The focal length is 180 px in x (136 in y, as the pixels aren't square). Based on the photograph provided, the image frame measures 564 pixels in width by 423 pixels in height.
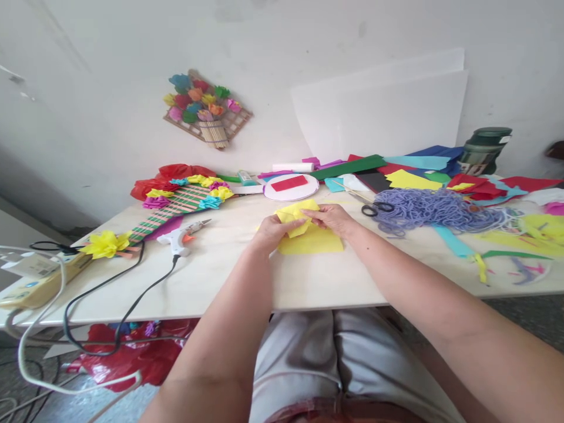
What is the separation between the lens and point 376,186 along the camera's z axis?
52.9 centimetres

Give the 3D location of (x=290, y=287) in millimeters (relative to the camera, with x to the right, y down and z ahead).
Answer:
(16, 163, 298)

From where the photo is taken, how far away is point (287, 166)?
712 mm

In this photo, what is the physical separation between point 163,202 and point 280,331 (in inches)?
20.64

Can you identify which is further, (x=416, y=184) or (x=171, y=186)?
(x=171, y=186)

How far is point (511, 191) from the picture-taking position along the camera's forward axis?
0.390 m

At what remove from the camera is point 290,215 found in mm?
368

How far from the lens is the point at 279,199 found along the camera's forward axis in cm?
57.0

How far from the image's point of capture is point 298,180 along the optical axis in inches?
24.37

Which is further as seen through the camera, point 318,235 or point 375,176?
point 375,176

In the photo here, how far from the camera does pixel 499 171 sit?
813 mm

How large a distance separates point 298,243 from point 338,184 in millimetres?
323

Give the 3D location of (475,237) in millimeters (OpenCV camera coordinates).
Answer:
(362, 65, 320)

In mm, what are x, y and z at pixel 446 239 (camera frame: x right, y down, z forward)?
(311, 70, 328)

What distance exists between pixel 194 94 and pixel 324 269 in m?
0.740

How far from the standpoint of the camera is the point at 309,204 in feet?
1.194

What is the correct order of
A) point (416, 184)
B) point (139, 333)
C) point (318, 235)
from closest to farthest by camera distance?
1. point (318, 235)
2. point (416, 184)
3. point (139, 333)

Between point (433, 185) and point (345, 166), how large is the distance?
269 mm

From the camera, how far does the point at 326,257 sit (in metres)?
0.340

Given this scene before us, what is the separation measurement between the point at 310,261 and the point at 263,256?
89 mm

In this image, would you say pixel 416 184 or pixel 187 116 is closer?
pixel 416 184

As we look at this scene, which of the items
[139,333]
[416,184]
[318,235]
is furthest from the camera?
[139,333]

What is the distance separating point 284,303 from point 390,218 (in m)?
0.315
